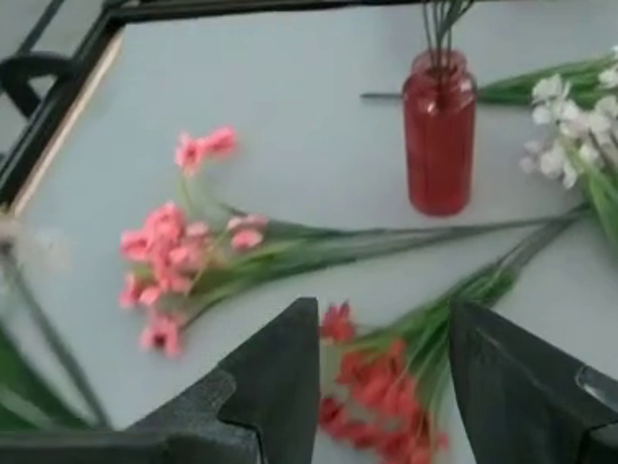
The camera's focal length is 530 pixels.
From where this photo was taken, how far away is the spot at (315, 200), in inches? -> Maybe 18.4 inches.
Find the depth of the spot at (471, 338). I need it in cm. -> 8.9 centimetres from the camera.
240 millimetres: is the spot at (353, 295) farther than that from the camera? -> yes
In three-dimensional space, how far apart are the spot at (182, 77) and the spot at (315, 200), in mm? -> approx 247 millimetres
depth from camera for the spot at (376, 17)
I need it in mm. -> 597 millimetres from the camera.
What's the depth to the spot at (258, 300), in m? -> Depth: 0.421 metres.
